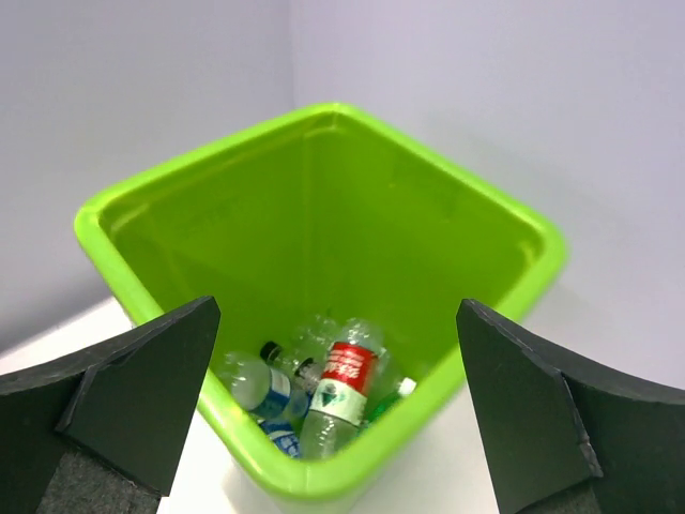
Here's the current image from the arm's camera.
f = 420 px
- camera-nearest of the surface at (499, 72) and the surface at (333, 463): The surface at (333, 463).
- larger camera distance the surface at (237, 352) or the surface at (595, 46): The surface at (237, 352).
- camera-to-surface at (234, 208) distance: 0.44 m.
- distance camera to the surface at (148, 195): 0.36 m.
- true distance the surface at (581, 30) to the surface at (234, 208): 0.37 m.
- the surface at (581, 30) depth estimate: 0.38 m.
